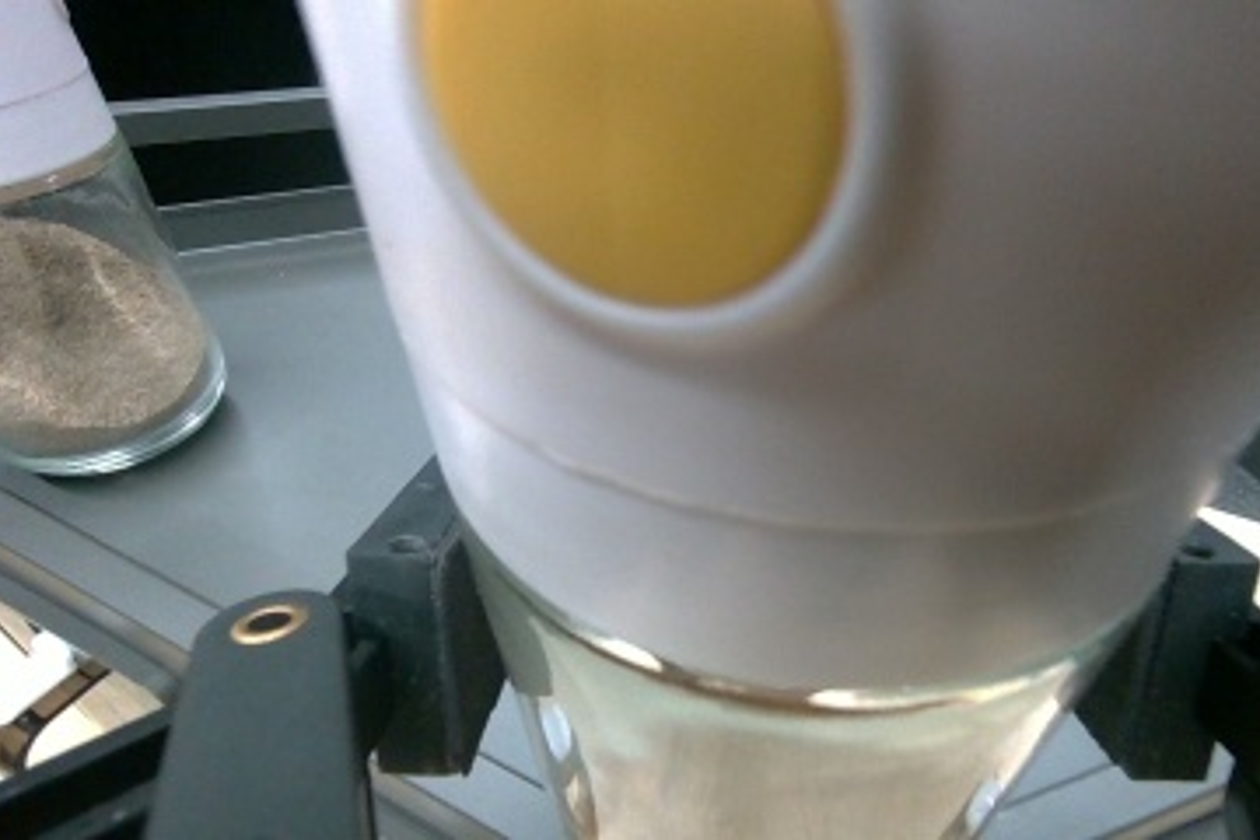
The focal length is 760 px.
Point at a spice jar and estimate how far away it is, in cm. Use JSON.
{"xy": [85, 344], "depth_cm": 20.1}
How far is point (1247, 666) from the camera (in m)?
0.070
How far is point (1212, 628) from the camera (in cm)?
7.3
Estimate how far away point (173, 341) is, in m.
0.223
